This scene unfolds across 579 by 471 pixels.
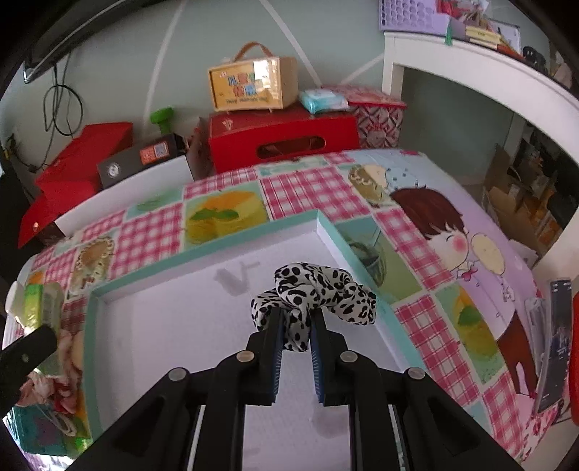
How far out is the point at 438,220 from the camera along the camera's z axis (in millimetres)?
253

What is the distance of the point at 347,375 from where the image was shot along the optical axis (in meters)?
0.069

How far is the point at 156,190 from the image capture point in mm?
360

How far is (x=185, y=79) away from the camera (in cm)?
42.3

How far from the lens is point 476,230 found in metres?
0.232

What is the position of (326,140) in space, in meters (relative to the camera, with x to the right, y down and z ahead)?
(0.072, -0.250, 0.436)

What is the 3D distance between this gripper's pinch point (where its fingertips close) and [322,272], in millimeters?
31

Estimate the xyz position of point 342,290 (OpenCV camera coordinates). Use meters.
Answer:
(0.031, 0.022, 0.138)

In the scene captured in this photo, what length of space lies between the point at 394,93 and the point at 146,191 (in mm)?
728

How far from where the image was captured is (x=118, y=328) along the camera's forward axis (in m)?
0.180

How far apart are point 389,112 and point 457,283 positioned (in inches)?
19.76

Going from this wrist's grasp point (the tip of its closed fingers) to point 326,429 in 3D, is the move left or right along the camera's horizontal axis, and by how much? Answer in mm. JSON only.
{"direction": "right", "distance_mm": 24}

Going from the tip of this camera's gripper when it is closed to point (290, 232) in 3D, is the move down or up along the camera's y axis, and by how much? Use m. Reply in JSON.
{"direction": "up", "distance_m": 0.061}

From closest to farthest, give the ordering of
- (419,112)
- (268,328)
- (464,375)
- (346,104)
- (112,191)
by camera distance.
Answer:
(268,328), (464,375), (112,191), (346,104), (419,112)

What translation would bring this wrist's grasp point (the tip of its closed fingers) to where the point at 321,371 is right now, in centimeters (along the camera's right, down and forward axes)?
(0.9, 0.5, -5.8)

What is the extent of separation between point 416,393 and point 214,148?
1.505 ft

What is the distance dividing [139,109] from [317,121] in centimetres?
53.1

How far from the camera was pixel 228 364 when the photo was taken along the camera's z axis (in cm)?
7.0

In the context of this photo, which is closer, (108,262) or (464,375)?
(464,375)

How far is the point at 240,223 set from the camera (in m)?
0.268

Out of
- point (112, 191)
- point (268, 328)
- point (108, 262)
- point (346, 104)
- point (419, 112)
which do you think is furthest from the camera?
point (419, 112)

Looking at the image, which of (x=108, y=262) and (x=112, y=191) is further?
(x=112, y=191)

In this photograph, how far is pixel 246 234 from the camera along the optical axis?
220 millimetres

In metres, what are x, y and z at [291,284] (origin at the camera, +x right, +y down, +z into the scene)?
(-0.001, 0.016, 0.121)

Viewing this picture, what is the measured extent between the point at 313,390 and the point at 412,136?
97.5 cm

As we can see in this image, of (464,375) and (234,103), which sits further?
(234,103)

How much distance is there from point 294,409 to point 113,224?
1.260 ft
